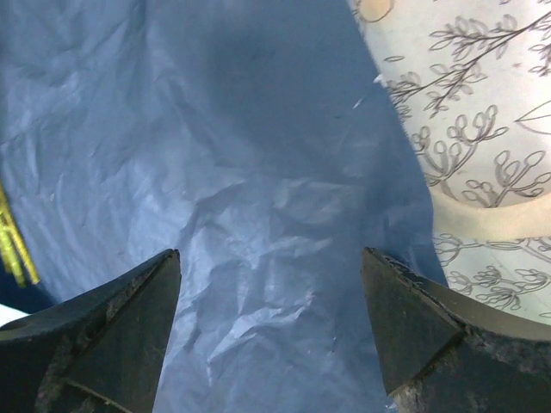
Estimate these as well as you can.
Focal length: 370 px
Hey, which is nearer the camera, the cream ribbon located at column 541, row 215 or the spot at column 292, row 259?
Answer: the cream ribbon located at column 541, row 215
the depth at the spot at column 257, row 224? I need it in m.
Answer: 0.174 m
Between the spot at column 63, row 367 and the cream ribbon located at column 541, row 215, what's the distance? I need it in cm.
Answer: 15.5 cm
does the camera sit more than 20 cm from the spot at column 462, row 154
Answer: no
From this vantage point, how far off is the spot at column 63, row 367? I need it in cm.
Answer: 6.7 cm
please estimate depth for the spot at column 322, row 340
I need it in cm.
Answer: 19.6 cm
